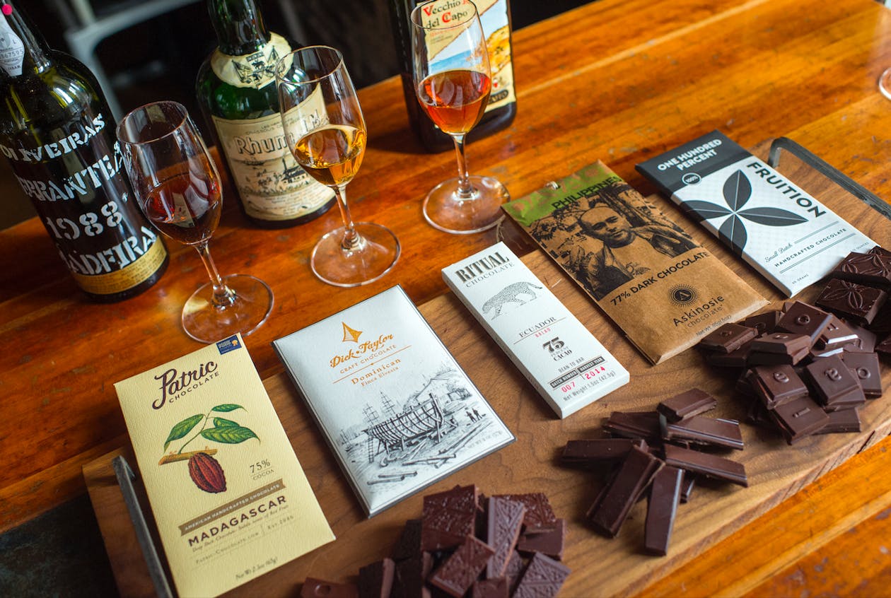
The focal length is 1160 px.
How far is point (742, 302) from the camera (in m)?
0.720
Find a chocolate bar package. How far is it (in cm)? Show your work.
Pixel: (633, 261)
Edge pixels: (535, 191), (720, 324)
Size in the image = sqrt((720 - 535)^2 + (324 - 191)^2) = 228 px
Actual size: about 14.9 cm
Depth = focal length * actual size / size in the image = 1160 * 14.9 / 228 = 75.8 cm
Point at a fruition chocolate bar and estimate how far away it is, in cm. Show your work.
Pixel: (754, 211)
Edge pixels: (660, 154), (839, 261)
Size in the image = sqrt((839 - 660)^2 + (261 - 154)^2) = 209 px
Actual size: about 14.0 cm
Depth = focal length * actual size / size in the image = 1160 * 14.0 / 209 = 77.7 cm
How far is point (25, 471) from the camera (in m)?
0.730
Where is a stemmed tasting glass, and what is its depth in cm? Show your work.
Pixel: (189, 214)
Edge pixels: (144, 105), (237, 331)
Size in the image = sqrt((237 - 144)^2 + (331 - 105)^2) = 244 px
Actual size: about 15.2 cm
Depth = focal length * actual size / size in the image = 1160 * 15.2 / 244 = 72.3 cm
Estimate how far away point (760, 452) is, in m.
0.654
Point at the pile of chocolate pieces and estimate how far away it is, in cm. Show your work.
Pixel: (657, 461)
Edge pixels: (586, 515), (734, 420)
Size in the image = sqrt((734 - 586)^2 + (515 - 420)^2) = 176 px
Actual size: about 9.8 cm
Depth = focal length * actual size / size in the image = 1160 * 9.8 / 176 = 64.6 cm
